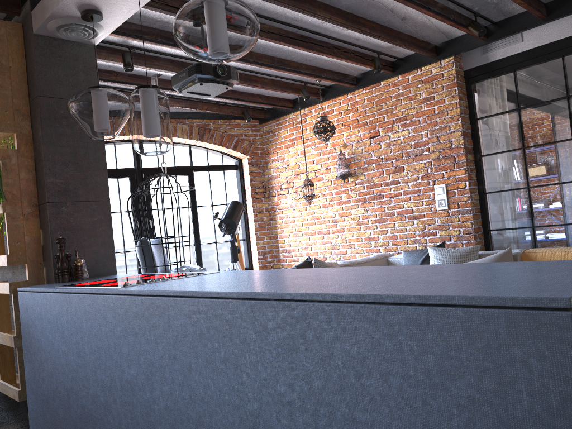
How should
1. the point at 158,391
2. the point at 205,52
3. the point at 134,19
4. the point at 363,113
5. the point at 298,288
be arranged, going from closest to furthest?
1. the point at 298,288
2. the point at 158,391
3. the point at 205,52
4. the point at 134,19
5. the point at 363,113

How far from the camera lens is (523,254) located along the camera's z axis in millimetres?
4210

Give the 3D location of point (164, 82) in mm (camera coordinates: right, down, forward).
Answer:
(-1262, -1400, 5146)

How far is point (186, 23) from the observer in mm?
1940

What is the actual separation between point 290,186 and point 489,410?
5.80 m

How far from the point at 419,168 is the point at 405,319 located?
14.6ft

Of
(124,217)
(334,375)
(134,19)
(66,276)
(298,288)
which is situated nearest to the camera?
(334,375)

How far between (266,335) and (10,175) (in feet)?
8.16

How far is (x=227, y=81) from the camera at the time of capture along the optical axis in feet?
12.4

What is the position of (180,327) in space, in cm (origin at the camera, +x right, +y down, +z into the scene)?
(-35, 37, 165)

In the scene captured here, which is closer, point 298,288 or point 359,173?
point 298,288

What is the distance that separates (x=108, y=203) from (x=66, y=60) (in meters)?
0.97

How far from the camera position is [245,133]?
6924 millimetres

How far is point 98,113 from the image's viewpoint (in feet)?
9.12

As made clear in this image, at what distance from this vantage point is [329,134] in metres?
5.83

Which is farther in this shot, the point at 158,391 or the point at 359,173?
the point at 359,173

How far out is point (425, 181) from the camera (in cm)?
521

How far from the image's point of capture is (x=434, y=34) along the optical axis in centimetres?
471

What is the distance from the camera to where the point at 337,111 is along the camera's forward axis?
601 centimetres

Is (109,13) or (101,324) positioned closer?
(101,324)

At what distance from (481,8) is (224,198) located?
134ft

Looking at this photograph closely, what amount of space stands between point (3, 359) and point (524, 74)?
491 centimetres

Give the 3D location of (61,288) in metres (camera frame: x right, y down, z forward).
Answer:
(-1.10, 0.35, 2.43)
